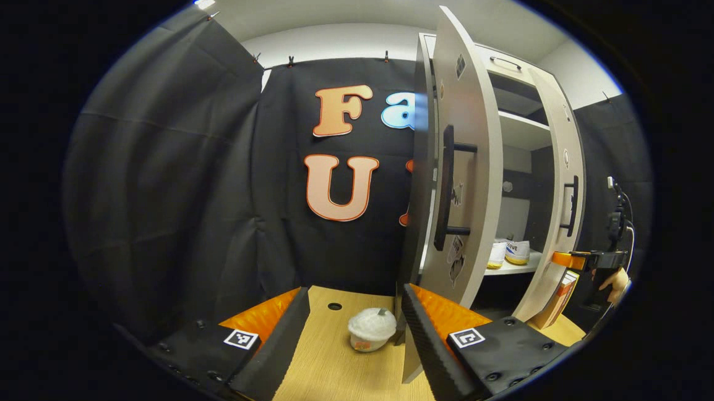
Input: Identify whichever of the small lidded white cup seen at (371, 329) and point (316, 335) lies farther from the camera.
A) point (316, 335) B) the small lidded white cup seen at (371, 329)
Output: A
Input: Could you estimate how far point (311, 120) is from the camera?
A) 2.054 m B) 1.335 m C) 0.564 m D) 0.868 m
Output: D
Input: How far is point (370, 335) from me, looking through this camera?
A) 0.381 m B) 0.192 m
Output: A
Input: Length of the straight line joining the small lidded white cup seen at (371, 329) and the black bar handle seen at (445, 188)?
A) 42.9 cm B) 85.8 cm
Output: A
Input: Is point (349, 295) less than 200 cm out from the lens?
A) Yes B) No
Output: A
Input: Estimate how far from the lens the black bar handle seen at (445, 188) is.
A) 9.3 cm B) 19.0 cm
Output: B
